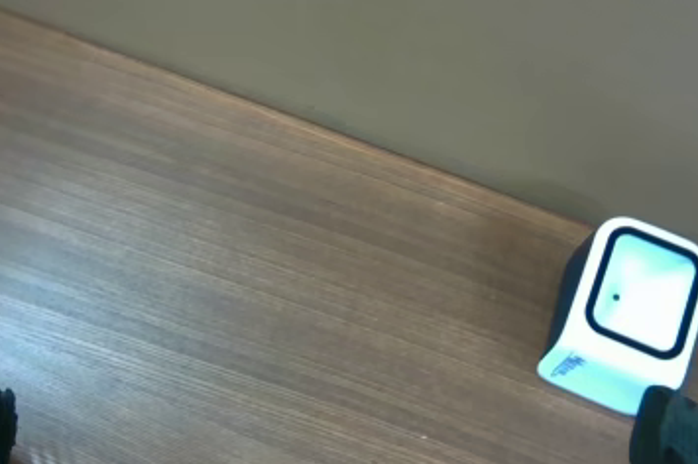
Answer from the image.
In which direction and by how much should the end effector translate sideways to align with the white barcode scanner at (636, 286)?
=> 234 millimetres right
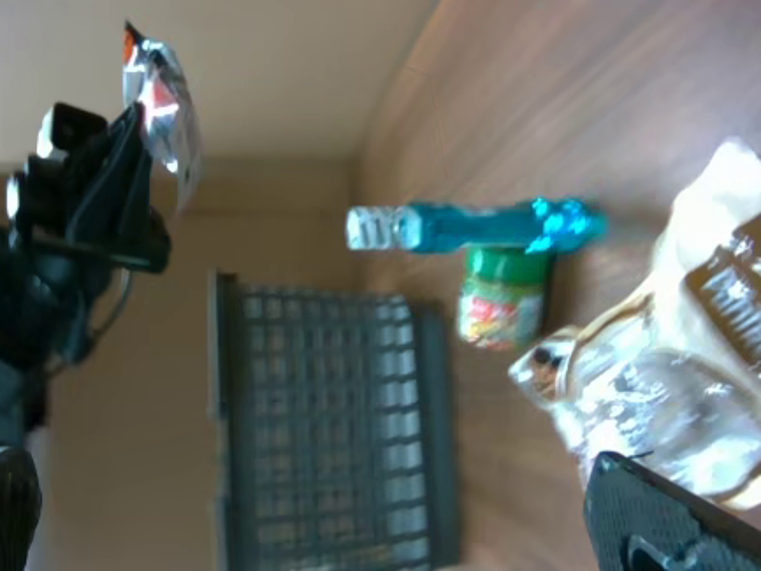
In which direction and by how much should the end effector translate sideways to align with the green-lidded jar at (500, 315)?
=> 147 millimetres right
